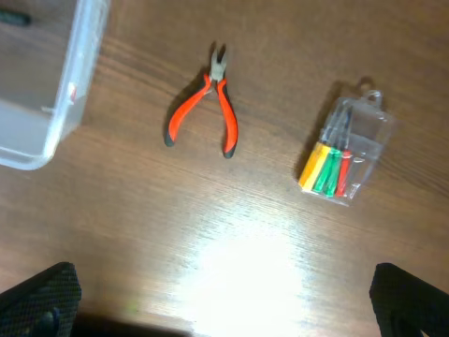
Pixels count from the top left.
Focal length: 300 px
Where should a highlight box go to cover the container near column 11, row 71, right or left?
Answer: left
If air were blown at the container near column 11, row 71 from the photo's middle outward, which way would the container near column 11, row 71 be pushed, left or right?
Answer: left
